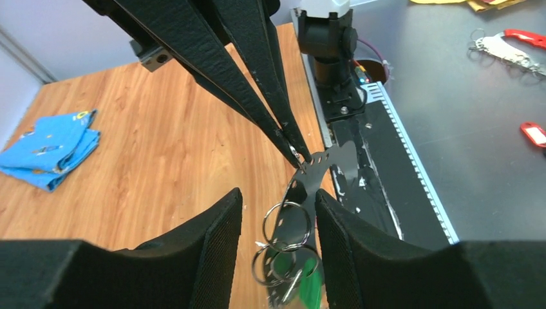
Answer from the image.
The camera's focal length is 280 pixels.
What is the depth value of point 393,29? 0.599m
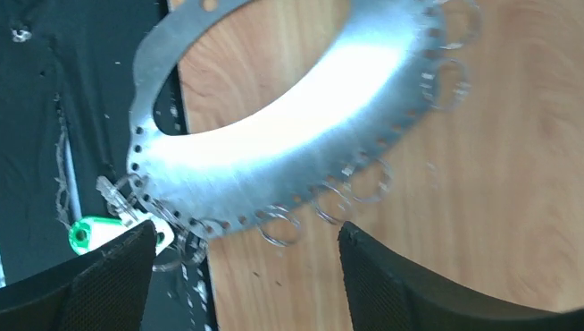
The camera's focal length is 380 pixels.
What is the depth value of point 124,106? 0.199m
